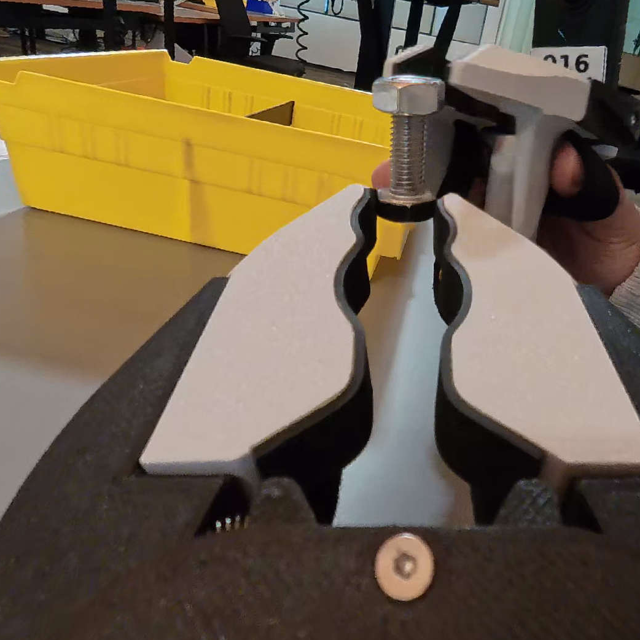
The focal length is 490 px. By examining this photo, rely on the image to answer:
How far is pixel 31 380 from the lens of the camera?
0.260 metres

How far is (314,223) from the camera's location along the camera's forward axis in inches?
4.37

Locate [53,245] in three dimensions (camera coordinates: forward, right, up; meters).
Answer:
(0.362, -0.169, 0.055)

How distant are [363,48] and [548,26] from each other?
150.7 cm

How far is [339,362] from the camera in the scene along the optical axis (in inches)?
3.17

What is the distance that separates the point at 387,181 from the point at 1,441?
0.601ft

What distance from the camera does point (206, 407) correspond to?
7.8 cm

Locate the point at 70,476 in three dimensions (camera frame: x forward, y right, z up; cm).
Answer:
(7.4, -2.9, -1.8)

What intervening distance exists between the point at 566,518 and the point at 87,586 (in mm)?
55

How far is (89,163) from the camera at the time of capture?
359 millimetres

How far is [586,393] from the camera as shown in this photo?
0.069 meters

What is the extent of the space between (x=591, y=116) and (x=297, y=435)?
5.69 inches

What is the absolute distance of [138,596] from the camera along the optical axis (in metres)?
0.058

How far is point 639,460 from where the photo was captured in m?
0.061

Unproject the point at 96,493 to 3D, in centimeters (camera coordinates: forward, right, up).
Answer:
(7.2, -2.6, -2.0)

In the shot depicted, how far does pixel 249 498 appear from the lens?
0.072m
